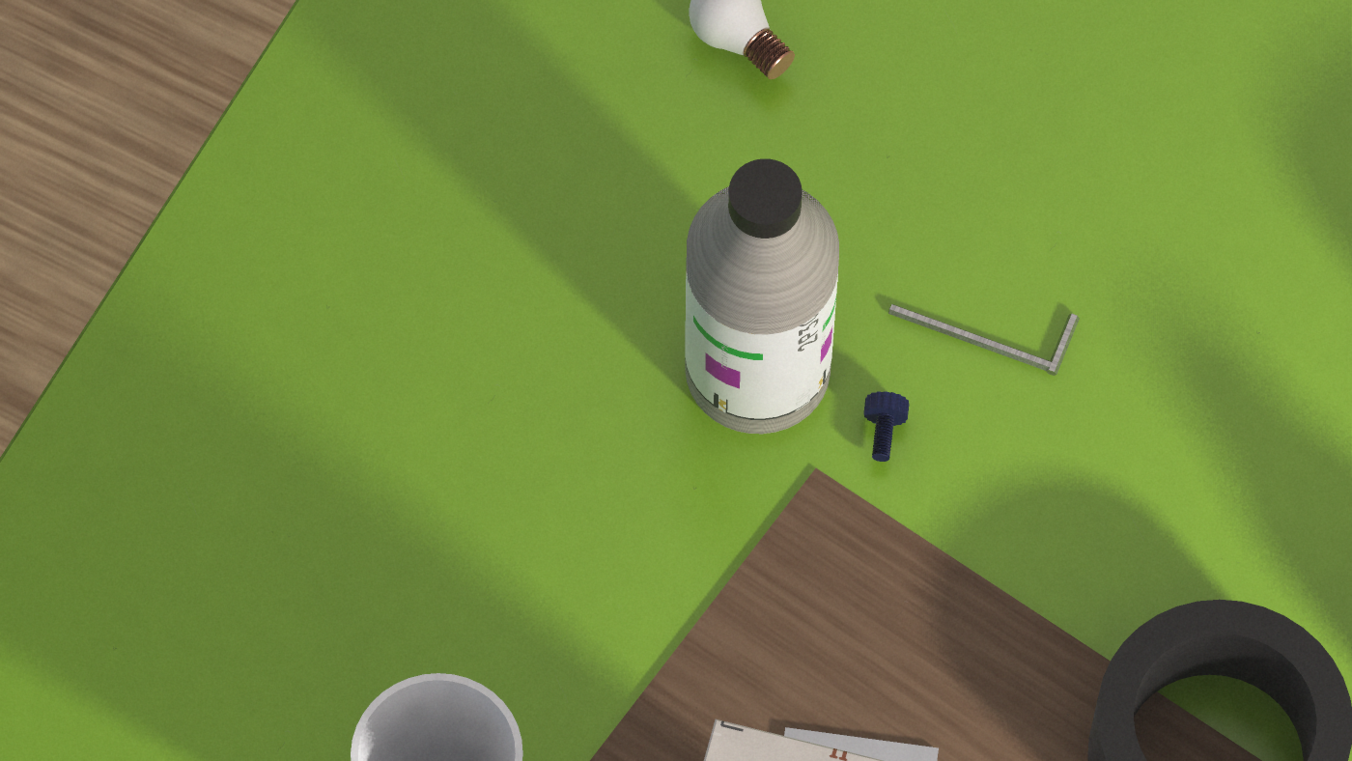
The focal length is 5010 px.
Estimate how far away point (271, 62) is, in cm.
226.1
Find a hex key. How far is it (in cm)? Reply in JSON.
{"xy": [994, 345], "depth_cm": 219.9}
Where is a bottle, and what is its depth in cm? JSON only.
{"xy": [760, 300], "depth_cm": 207.2}
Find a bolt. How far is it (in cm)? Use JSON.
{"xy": [885, 419], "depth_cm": 217.4}
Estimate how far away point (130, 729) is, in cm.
212.8
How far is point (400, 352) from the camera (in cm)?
220.2
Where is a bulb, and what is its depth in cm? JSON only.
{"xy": [741, 33], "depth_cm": 223.9}
